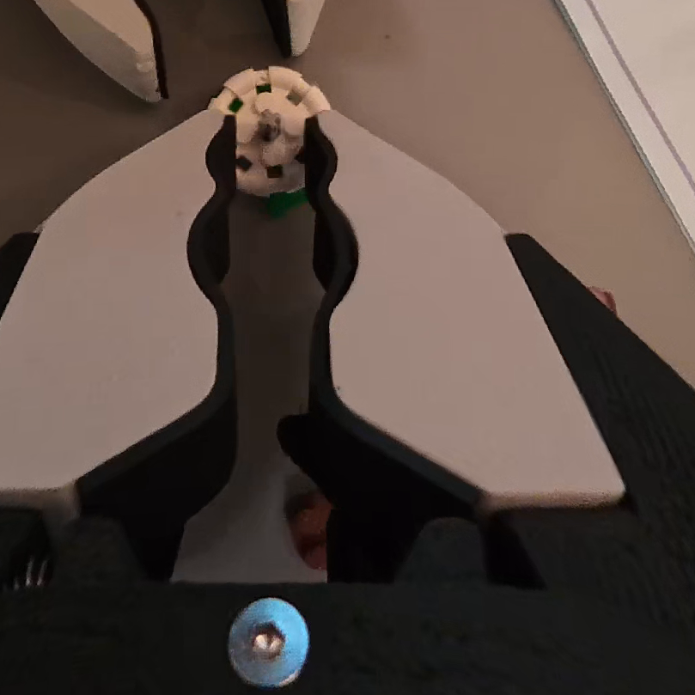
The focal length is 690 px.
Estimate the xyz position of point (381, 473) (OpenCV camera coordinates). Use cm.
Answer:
(0.3, 1.1, 7.5)

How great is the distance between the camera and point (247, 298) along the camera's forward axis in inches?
6.37

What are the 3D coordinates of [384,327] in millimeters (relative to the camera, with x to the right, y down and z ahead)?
(4, -3, 84)

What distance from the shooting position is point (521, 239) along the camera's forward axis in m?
0.10

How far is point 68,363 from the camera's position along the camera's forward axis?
0.251ft

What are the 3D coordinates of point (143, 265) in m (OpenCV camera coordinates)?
(-0.026, -0.011, 0.088)

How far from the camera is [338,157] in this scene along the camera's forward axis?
0.352ft

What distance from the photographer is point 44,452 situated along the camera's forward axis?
7.0 cm

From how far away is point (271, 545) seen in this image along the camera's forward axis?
0.17 m

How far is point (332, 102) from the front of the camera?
0.516 ft

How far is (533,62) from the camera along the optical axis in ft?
0.53

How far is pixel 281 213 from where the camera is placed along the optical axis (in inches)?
6.26
